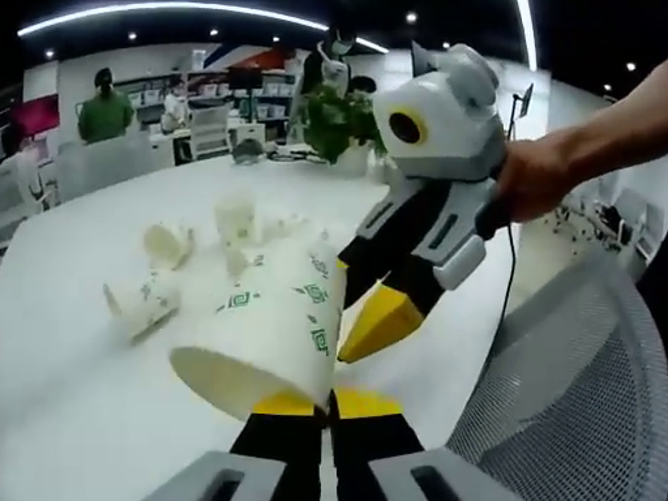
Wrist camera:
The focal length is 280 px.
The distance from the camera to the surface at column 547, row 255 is 2152 millimeters.
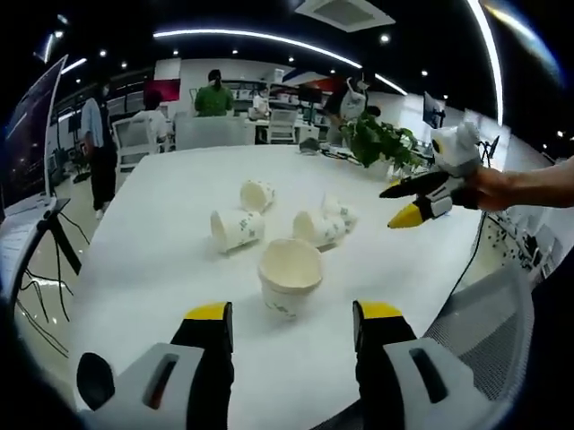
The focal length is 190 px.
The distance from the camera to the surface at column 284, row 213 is 468 millimeters.
